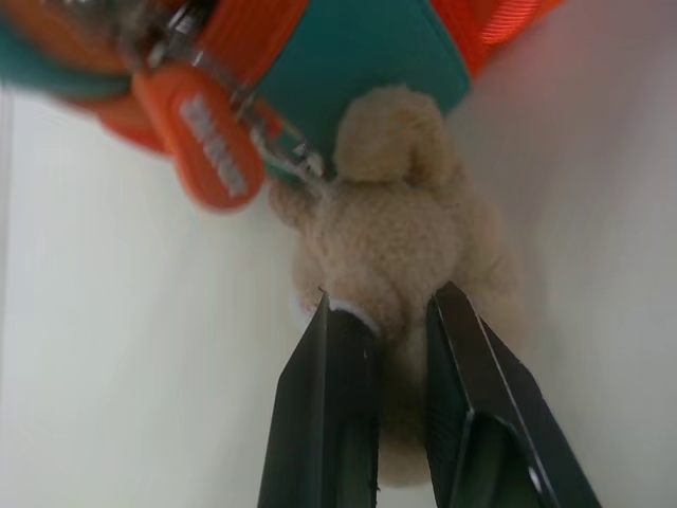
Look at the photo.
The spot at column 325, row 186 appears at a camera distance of 8.5 centimeters.
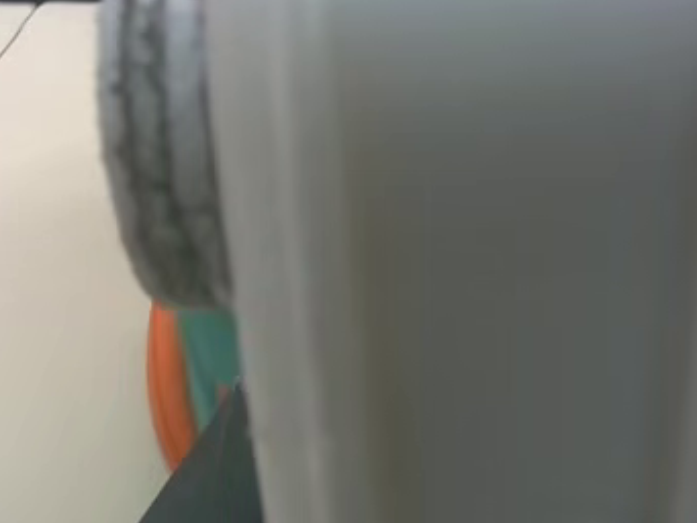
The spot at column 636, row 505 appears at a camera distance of 5.1 centimeters.
